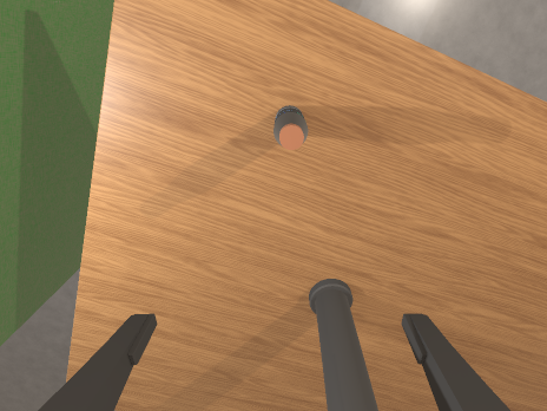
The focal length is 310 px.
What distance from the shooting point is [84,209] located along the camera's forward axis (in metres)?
1.07

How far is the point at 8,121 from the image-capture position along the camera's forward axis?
25.29 inches

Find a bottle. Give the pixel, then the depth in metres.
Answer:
(290, 131), 0.371 metres

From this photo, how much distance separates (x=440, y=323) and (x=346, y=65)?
581mm

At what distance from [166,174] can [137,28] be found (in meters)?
0.22

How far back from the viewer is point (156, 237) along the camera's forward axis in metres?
0.60

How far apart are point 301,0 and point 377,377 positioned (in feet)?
2.64

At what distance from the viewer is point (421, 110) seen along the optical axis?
48.7 cm

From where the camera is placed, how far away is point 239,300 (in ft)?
2.15

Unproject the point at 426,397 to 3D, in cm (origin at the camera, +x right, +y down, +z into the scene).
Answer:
(39.3, 49.3, 77.0)

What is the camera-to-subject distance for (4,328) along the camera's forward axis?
0.86 meters

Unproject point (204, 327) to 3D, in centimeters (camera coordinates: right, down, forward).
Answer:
(-15.0, 26.8, 68.8)

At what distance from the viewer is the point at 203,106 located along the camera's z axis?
498 mm

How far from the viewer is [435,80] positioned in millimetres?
468
